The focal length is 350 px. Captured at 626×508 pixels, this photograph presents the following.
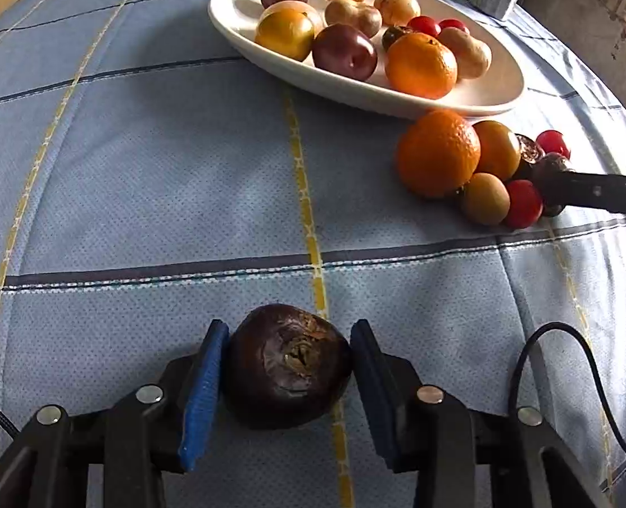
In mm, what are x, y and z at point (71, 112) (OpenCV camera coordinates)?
(-160, -95, 175)

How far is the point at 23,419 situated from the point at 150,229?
108 millimetres

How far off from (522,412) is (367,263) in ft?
0.321

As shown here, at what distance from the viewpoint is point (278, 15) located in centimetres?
16.8

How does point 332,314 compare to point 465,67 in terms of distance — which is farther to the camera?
point 465,67

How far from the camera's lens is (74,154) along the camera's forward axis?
160mm

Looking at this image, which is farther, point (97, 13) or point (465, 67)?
point (97, 13)

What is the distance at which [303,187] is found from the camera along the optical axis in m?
0.170

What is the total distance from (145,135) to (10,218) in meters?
0.093

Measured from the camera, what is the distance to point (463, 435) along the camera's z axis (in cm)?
6.3

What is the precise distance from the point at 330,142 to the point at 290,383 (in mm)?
134

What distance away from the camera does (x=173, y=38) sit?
0.226m

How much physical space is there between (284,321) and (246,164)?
94 millimetres

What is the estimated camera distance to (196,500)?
0.098 meters

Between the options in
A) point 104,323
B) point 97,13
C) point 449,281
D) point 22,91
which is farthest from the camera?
point 97,13

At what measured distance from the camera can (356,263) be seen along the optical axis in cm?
15.4

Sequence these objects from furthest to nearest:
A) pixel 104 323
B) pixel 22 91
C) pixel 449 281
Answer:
1. pixel 22 91
2. pixel 449 281
3. pixel 104 323

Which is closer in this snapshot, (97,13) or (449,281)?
(449,281)

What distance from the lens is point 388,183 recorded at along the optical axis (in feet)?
0.588

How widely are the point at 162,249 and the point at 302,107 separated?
4.73 inches

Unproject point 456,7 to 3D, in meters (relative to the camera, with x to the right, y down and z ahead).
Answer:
(0.214, -0.350, 0.372)

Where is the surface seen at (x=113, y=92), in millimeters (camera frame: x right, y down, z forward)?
(-134, -110, 187)

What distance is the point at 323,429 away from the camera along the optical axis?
11.9 cm
